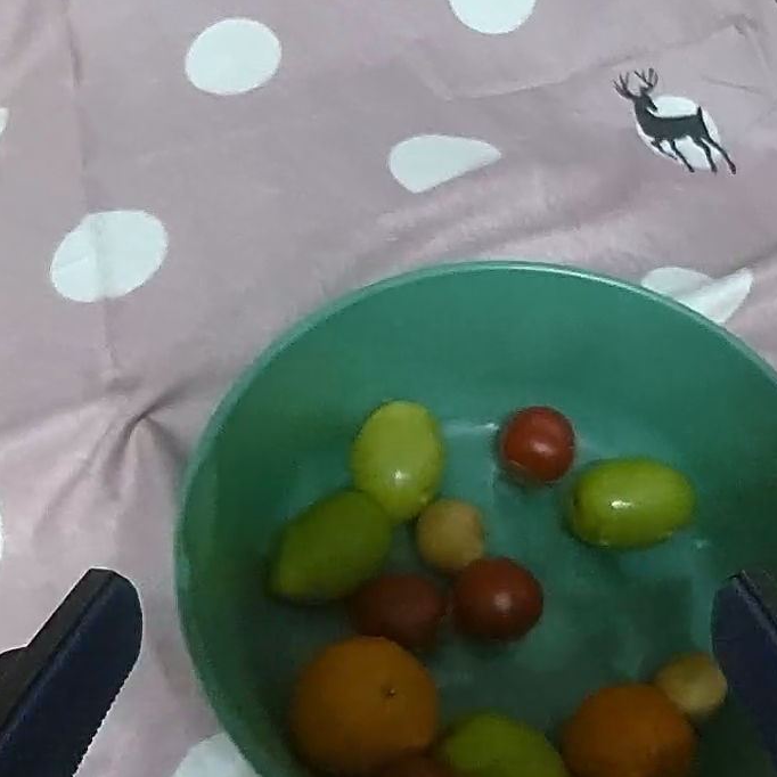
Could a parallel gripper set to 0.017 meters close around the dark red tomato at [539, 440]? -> no
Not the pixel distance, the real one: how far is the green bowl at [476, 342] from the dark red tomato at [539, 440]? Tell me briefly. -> It's about 0.045 meters.
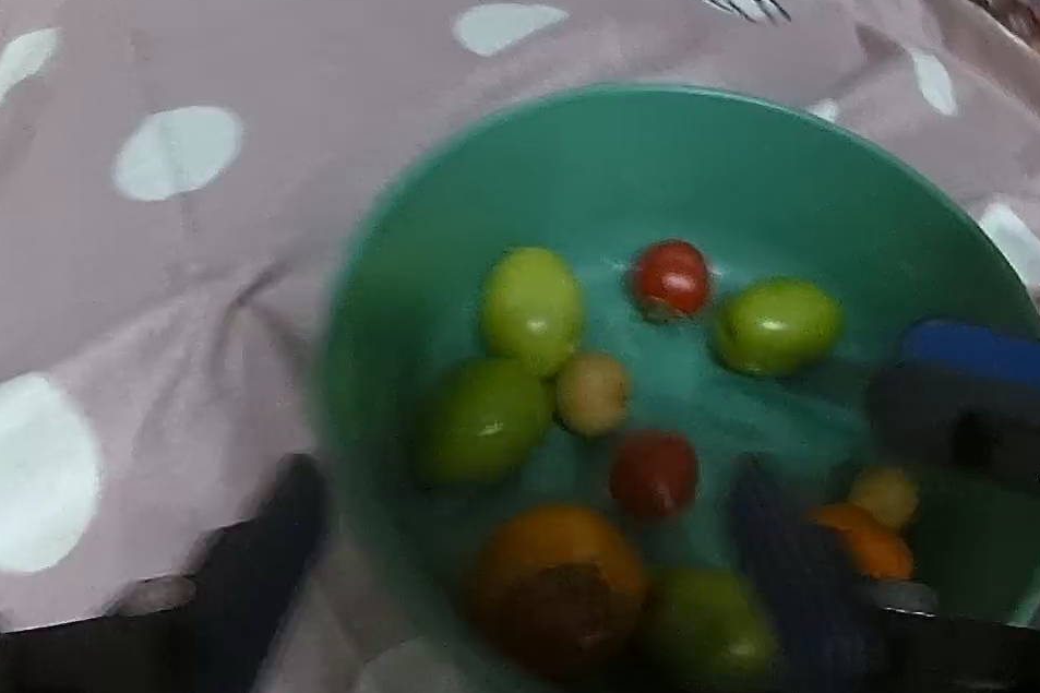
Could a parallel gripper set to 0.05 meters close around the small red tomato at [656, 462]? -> yes
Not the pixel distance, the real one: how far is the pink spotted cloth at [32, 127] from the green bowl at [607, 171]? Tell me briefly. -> It's about 0.325 meters.
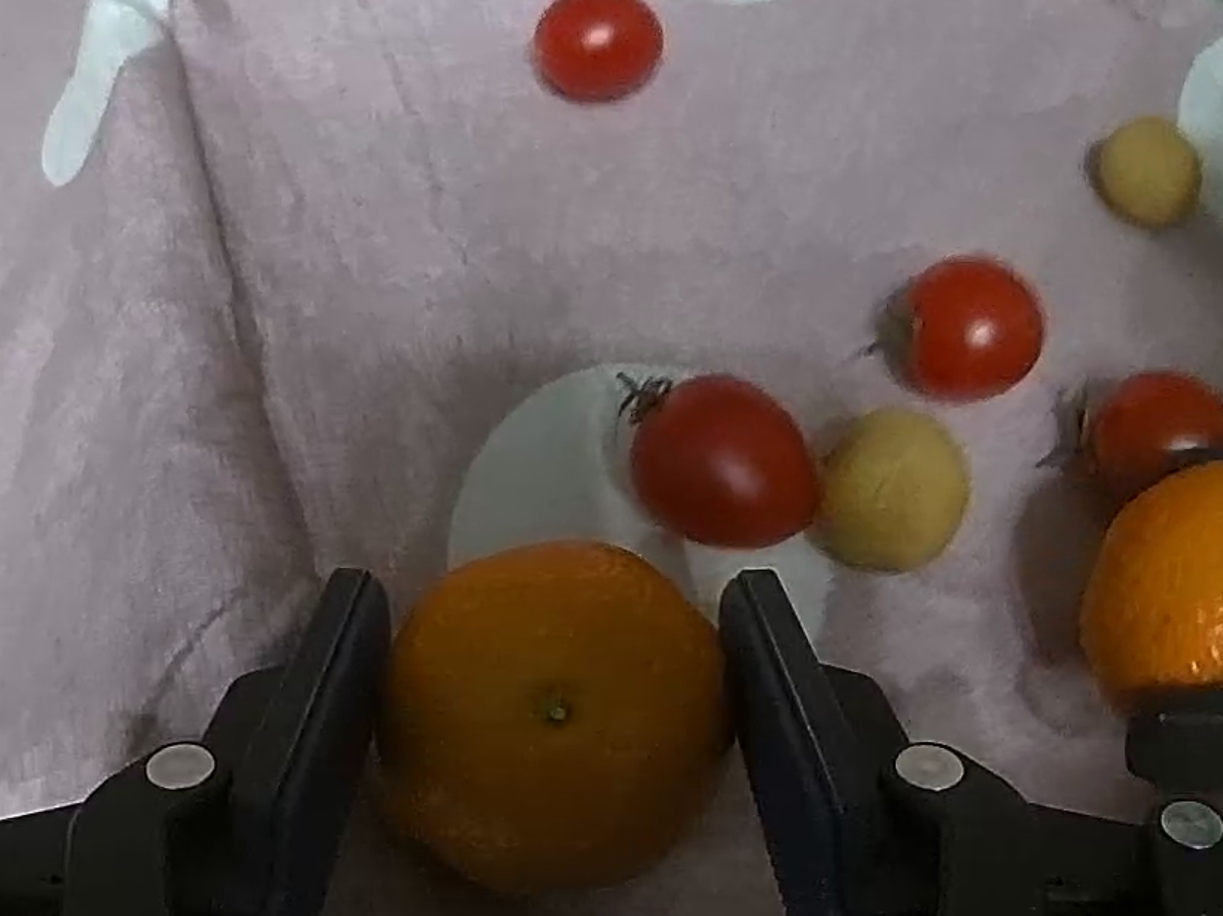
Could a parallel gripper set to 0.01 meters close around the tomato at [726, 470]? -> no
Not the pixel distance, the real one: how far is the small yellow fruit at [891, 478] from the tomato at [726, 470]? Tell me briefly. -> It's about 0.027 meters.
